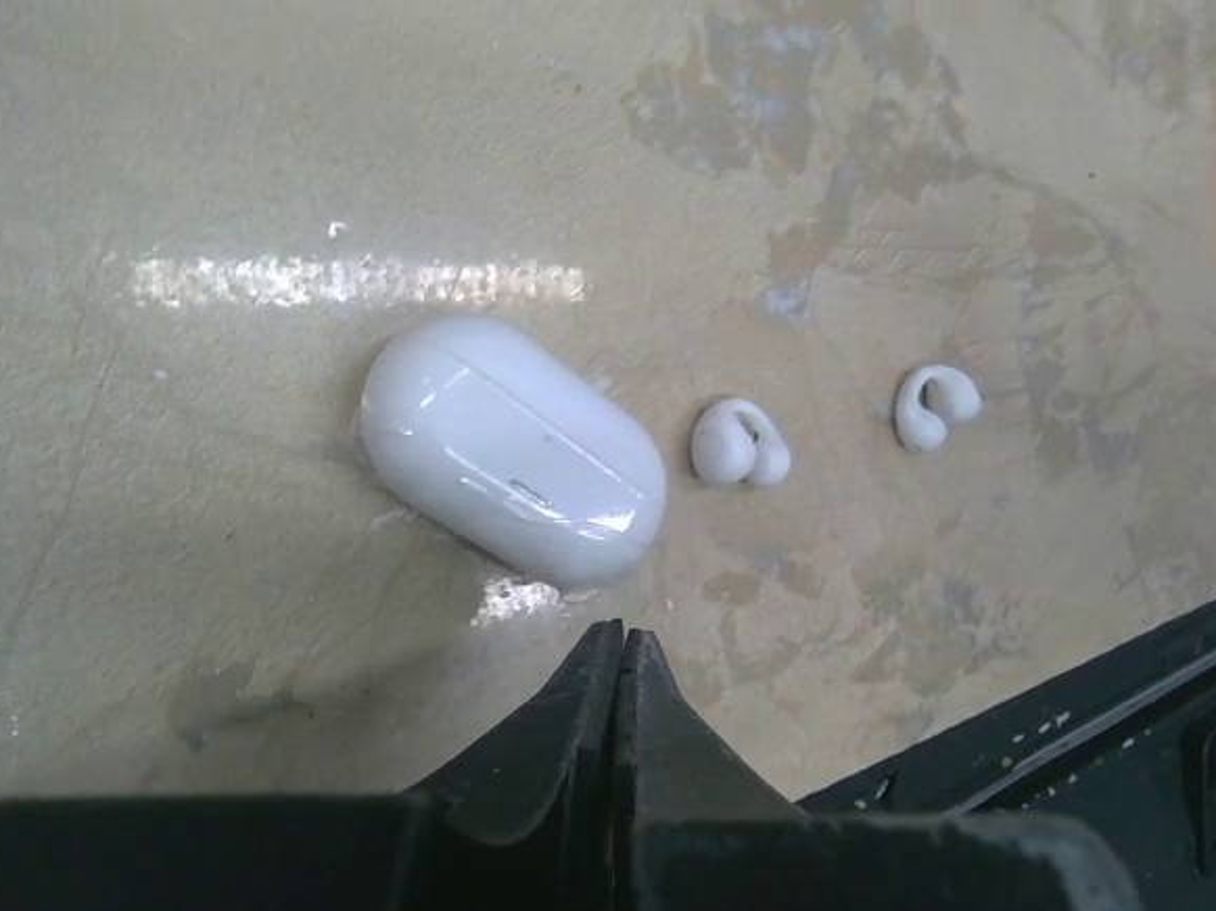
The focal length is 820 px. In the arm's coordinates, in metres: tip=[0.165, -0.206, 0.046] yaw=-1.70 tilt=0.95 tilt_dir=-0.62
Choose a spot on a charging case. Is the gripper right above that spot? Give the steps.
Charging case: at (483, 433)
Spot straight below the gripper: (530, 611)
Error right in the picture ≈ -0.020 m
Error up in the picture ≈ 0.038 m
Picture right, in the arm's axes = (cos(yaw), sin(yaw)) = (cos(-1.70), sin(-1.70)) = (-0.129, -0.992)
Picture up, in the arm's axes = (-sin(yaw), cos(yaw)) = (0.992, -0.129)
Move = error right · picture right + error up · picture up = -0.020 · (-0.129, -0.992) + 0.038 · (0.992, -0.129) = (0.040, 0.015) m
Target = tip + move = (0.165, -0.206) + (0.040, 0.015) = (0.205, -0.191) m
Length of the move = √(0.040² + 0.015²) = 0.043 m
Lined up (within 0.02 m)? 0.043 ≥ 0.02, so no
